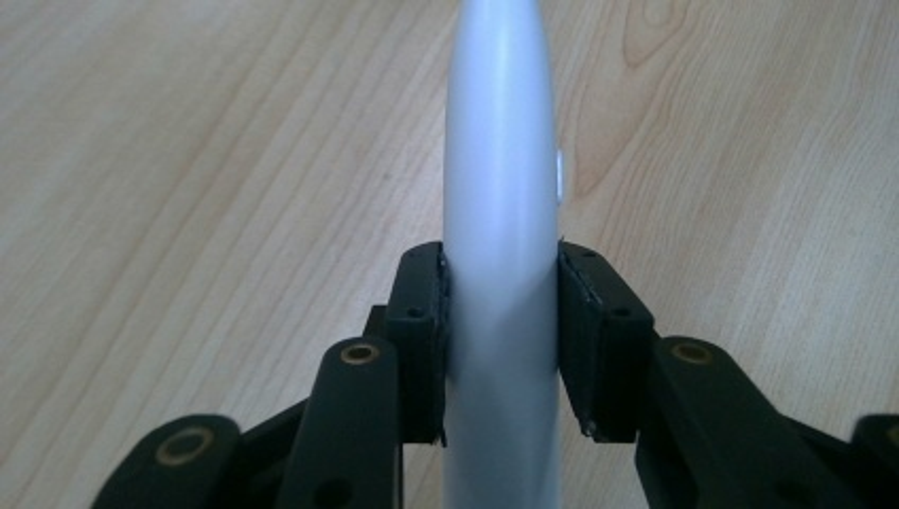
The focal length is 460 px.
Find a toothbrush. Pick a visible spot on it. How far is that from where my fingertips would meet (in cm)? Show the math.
Where the fingertips would meet: pixel (488, 285), depth ≈ 11.4 cm
Toothbrush: pixel (501, 179), depth ≈ 9.3 cm
Ahead = object depth - fingertip depth = 9.3 - 11.4 = -2.1 cm
Right of the fingertips ≈ 0.1 cm
Down from the fingertips ≈ -2.3 cm
Distance = √(ahead² + right² + down²) = √((-2.1)² + 0.1² + (-2.3)²) = 3.1 cm
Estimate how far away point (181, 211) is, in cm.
16.6
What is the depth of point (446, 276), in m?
0.10
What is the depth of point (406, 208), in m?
0.17
